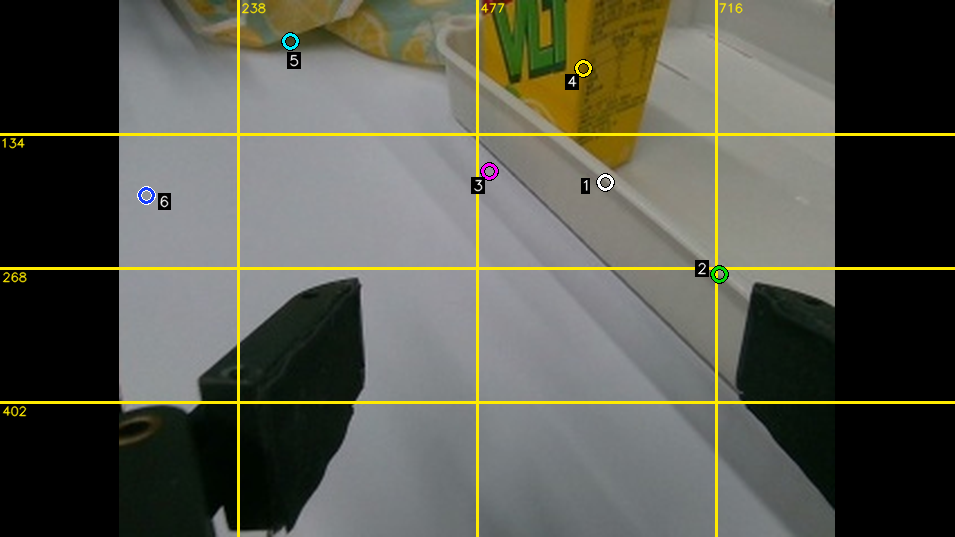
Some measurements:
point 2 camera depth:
5.1 inches
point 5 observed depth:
11.9 inches
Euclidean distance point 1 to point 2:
1.9 inches
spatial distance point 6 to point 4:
7.4 inches
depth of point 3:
8.6 inches
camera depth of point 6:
8.4 inches
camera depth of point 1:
6.2 inches
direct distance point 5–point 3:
6.9 inches
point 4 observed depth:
6.9 inches
